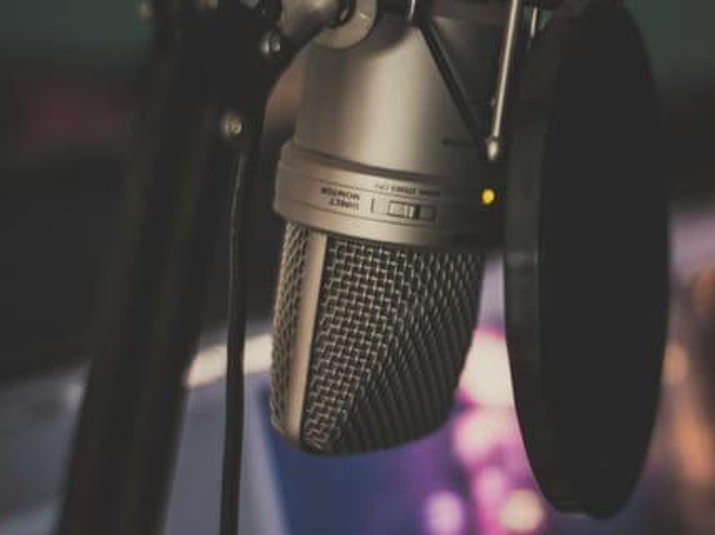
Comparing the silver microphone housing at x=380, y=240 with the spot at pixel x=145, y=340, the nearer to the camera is the spot at pixel x=145, y=340.
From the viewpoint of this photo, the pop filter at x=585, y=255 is 439 mm away.
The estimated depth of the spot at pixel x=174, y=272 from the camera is 353 mm.
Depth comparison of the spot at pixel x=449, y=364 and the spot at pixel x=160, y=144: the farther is the spot at pixel x=449, y=364.
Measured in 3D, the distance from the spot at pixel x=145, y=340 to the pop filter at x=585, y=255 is 137 mm.
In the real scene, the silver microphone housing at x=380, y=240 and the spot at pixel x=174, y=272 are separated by 93 mm, point to point.
